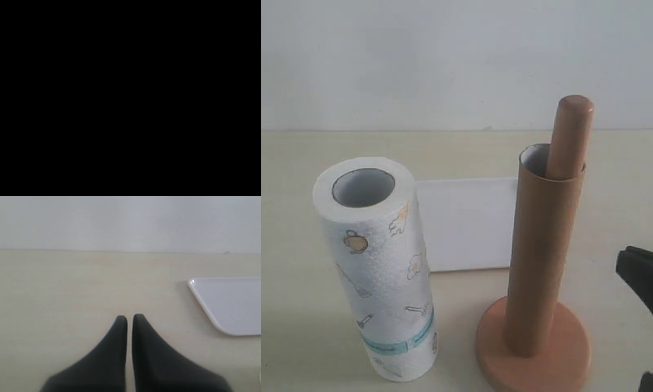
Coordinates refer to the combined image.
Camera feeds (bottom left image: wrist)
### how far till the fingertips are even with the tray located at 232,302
12.0 inches.

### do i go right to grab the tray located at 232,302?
Yep.

